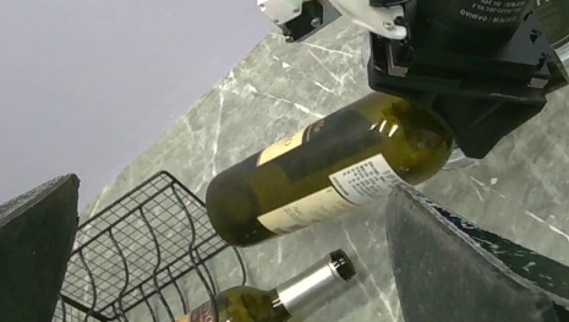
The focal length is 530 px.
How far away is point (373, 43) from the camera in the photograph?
301 mm

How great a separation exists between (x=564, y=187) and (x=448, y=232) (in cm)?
43.0

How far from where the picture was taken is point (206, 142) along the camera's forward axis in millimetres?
754

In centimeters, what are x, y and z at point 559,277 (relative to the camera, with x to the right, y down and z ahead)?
(4.3, 1.8, 8.6)

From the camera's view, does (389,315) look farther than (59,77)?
No

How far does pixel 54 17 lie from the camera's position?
66.3 cm

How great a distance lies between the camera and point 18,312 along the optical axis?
0.361 ft

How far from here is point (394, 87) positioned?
1.000ft

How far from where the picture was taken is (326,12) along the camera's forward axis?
294 millimetres

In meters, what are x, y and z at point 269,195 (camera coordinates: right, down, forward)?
(-0.012, 0.026, 0.417)

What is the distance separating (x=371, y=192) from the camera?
38.4 cm

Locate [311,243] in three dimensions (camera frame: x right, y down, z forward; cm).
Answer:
(2.7, 8.6, 57.1)

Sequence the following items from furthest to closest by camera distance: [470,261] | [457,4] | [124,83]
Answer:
[124,83] > [457,4] > [470,261]

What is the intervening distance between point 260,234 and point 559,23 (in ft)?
1.129

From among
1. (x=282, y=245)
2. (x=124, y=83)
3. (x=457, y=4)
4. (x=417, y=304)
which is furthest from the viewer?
(x=124, y=83)

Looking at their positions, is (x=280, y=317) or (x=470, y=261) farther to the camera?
(x=280, y=317)

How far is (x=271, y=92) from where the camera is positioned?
749 mm

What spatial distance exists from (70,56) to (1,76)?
0.091 metres

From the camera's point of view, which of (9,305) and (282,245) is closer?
(9,305)

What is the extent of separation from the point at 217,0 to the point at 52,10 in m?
0.235

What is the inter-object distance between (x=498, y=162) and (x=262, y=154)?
0.794 ft

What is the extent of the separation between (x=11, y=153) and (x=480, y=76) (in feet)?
2.123

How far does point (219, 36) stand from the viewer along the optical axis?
2.623 ft
